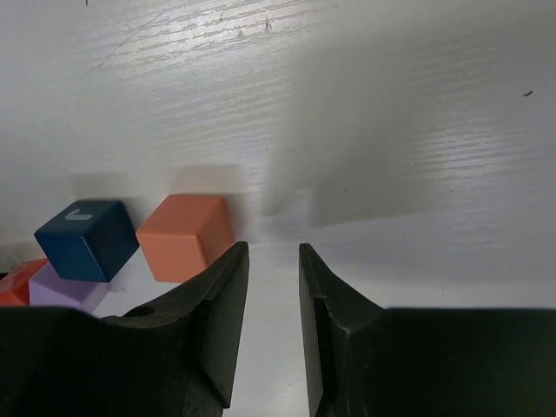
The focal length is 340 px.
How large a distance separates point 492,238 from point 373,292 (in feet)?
0.199

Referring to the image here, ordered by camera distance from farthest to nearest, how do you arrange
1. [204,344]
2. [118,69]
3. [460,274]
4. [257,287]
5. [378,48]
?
[257,287] > [460,274] > [118,69] > [378,48] > [204,344]

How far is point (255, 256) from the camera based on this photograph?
0.176 meters

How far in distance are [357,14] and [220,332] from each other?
10.3cm

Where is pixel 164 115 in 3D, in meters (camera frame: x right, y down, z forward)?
(-0.050, -0.037, 0.141)

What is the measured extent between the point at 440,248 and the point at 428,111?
0.064 m

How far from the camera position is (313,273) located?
103mm

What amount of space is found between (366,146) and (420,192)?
0.098ft

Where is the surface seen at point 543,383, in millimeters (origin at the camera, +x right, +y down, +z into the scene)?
(22, 15, 29)

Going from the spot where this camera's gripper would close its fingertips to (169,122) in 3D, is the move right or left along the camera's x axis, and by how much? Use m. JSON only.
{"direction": "left", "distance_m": 0.043}

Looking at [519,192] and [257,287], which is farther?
[257,287]

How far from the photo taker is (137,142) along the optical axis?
0.151 meters

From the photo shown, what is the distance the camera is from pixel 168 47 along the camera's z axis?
12.5 centimetres

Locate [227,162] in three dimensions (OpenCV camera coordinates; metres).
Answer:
(-0.025, -0.019, 0.148)

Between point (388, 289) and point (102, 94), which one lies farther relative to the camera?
point (388, 289)

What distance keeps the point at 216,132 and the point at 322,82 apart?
0.048 meters

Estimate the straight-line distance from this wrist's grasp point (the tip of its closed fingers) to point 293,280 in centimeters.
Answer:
3.8

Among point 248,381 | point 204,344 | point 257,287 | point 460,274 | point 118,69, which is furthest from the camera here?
point 248,381

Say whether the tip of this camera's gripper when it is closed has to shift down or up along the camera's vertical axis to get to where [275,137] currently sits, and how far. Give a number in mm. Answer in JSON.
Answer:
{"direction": "up", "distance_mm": 46}

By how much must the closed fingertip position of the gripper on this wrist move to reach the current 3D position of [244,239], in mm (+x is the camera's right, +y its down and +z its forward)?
(-15, -2, 22)

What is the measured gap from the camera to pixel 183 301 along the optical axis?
8.1 centimetres

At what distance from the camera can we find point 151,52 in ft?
0.417

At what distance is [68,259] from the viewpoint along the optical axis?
6.30 inches

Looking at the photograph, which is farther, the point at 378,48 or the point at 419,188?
the point at 419,188

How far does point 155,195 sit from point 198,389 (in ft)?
0.377

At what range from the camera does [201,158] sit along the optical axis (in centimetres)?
14.9

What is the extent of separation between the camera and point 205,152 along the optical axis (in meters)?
0.147
